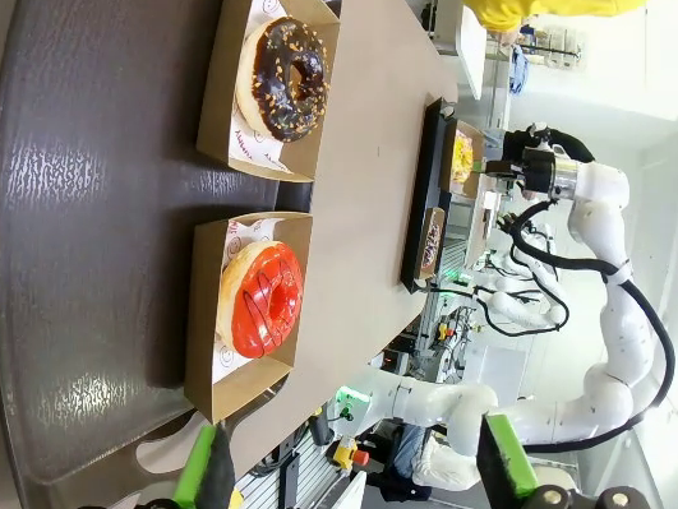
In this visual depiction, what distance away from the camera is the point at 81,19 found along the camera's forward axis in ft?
0.601

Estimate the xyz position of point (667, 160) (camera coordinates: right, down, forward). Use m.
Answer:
(3.058, -0.934, 3.505)

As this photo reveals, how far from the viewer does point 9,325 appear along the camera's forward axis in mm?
180

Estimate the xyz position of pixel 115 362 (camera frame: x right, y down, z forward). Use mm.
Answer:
(-135, 64, 251)

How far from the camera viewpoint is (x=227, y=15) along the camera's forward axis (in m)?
0.262

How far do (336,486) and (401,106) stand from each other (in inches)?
39.98

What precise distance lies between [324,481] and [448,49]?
1.232m

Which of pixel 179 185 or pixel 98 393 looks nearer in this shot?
pixel 98 393

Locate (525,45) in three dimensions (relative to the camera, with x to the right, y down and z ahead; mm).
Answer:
(1792, -2066, 3944)

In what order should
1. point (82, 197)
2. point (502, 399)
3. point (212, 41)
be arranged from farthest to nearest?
point (502, 399) > point (212, 41) > point (82, 197)

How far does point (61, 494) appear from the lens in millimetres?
208

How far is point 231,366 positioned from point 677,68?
5.087 m

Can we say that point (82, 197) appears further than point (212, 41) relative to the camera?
No

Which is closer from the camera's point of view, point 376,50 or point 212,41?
point 212,41

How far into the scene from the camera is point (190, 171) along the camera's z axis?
288 millimetres

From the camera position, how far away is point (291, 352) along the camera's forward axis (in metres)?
0.405

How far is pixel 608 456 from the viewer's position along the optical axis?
3.547 metres

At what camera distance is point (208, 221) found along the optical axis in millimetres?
314

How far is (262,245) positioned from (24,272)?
17.5cm

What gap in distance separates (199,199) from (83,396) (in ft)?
0.485

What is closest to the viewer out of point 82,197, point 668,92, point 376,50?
point 82,197

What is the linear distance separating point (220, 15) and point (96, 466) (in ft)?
0.977

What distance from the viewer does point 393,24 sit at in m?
0.595
